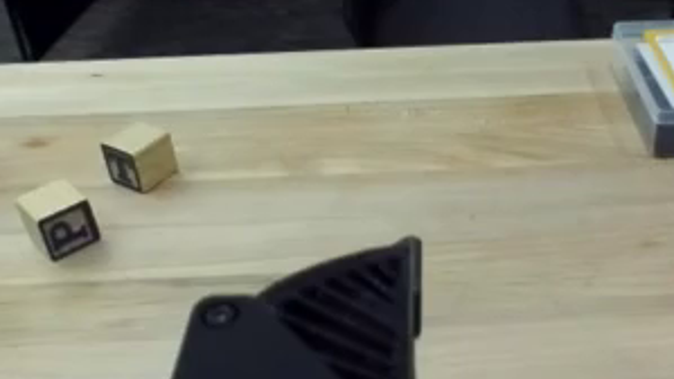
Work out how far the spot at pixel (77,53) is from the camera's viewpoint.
92 in
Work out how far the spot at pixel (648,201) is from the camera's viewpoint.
18 in
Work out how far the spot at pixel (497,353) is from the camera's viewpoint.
15 in
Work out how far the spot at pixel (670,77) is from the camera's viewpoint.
19 in
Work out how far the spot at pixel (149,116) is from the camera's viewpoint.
22 in
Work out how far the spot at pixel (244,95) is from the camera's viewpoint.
23 in
